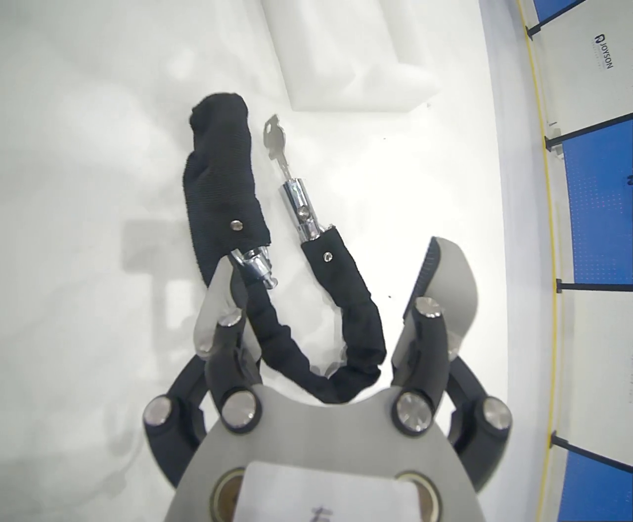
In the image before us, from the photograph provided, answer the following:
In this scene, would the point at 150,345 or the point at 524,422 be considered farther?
the point at 524,422

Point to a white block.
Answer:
(345,54)

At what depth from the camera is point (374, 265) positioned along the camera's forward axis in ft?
0.795

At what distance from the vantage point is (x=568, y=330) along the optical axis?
206.1 cm

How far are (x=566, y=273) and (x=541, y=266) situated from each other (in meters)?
0.411

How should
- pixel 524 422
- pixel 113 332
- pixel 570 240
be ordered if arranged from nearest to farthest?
pixel 113 332
pixel 524 422
pixel 570 240

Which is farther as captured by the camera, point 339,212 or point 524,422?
point 524,422

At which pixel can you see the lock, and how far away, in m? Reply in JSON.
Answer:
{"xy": [221, 163], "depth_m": 0.147}

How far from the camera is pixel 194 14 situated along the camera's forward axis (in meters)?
0.170

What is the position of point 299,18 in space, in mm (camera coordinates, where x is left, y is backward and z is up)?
(21, -184, 184)

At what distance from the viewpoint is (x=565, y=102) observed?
87.21 inches

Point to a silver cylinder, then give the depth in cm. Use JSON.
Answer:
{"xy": [297, 203], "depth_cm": 19.5}

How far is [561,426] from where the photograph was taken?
6.415ft

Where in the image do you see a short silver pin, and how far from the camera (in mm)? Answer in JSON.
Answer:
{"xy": [257, 269], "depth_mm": 167}

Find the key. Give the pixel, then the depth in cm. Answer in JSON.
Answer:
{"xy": [274, 141], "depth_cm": 19.7}

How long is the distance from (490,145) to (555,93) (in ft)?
10.473

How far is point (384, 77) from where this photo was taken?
20.9cm

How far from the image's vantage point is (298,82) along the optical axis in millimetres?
195

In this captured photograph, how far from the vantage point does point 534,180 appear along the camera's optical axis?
2073mm

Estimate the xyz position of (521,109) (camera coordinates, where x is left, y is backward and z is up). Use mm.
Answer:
(-1792, -2069, 1226)

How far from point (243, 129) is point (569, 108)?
344.5 cm

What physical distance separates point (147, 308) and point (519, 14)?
420.4cm
